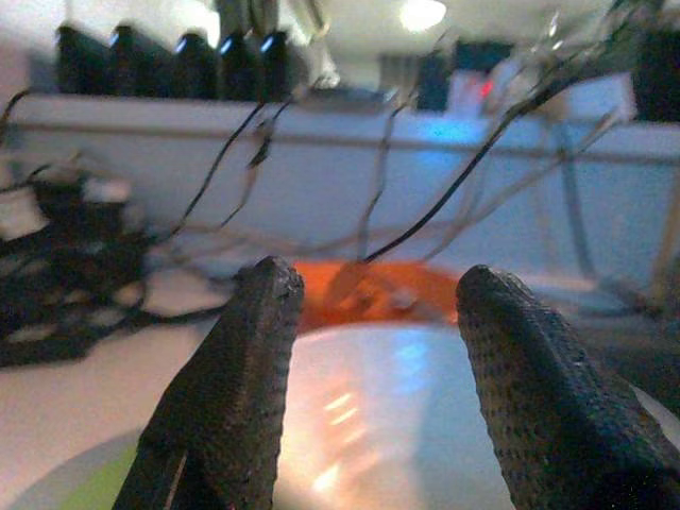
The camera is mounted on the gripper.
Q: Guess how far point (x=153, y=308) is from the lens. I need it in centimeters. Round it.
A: about 47 cm
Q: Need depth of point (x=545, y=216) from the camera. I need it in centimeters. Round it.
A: about 53 cm
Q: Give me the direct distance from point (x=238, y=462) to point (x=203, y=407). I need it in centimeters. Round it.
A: about 1 cm
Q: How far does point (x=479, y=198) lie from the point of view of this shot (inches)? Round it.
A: about 21 in
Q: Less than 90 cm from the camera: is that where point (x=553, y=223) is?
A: yes
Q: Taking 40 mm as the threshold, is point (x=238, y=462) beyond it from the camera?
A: yes
